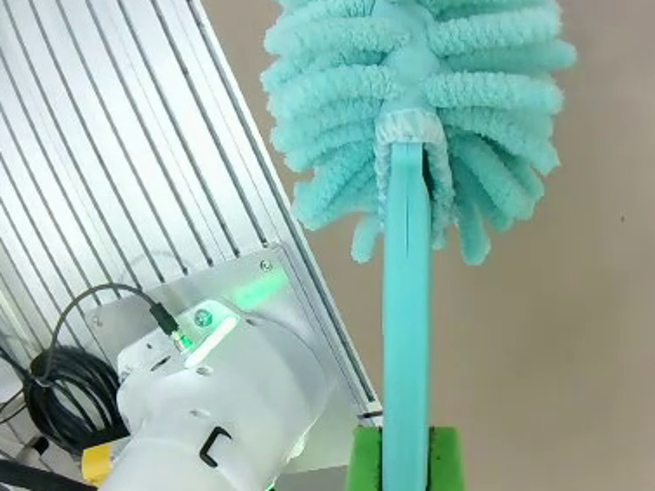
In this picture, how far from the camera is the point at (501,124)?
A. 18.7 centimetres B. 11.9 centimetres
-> B. 11.9 centimetres
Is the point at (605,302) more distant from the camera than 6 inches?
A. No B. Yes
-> B. Yes
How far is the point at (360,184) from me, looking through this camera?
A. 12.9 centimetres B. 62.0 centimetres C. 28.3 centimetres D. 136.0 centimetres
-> A. 12.9 centimetres
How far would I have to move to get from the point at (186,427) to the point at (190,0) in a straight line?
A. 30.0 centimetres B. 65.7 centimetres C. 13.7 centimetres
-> A. 30.0 centimetres
